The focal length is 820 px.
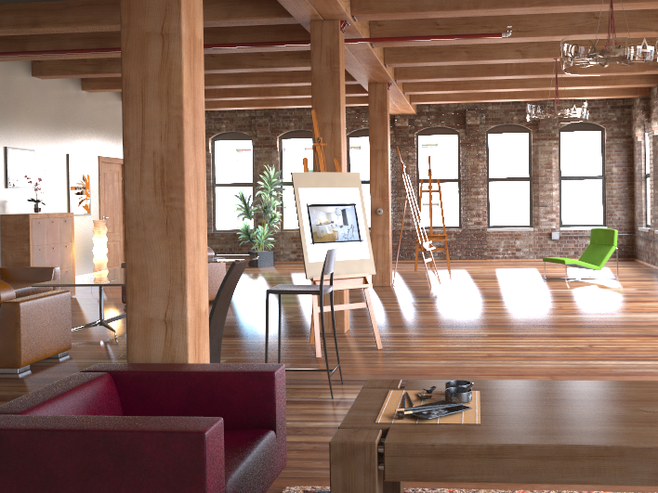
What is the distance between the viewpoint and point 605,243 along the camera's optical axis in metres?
12.8

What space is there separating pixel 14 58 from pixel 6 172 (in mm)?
1626

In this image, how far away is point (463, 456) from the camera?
2.53 m

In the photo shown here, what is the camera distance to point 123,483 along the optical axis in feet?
8.72

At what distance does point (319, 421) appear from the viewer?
4928mm

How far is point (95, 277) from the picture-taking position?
344 inches

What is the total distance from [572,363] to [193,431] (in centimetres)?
443

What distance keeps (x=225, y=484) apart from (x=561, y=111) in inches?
331

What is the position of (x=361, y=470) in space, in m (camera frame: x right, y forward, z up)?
(0.10, 2.59, -0.69)

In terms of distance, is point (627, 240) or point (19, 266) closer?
point (19, 266)

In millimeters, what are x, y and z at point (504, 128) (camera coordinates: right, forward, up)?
(3652, 16873, 2460)

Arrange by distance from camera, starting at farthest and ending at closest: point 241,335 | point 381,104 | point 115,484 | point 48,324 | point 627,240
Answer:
point 627,240 > point 381,104 > point 241,335 > point 48,324 > point 115,484

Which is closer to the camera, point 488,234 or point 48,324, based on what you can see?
point 48,324

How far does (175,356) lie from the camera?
3.79m

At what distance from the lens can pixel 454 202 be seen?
17.2m

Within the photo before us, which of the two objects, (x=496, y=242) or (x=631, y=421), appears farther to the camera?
(x=496, y=242)

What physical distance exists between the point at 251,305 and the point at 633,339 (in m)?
4.92

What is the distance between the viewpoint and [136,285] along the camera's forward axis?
3803mm

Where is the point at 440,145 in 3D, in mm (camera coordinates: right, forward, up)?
(2341, 17163, 2135)

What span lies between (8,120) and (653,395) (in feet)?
33.0

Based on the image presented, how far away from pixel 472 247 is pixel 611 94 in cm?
429

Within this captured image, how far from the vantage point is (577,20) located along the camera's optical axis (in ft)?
29.4

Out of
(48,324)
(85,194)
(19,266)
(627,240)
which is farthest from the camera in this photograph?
(627,240)
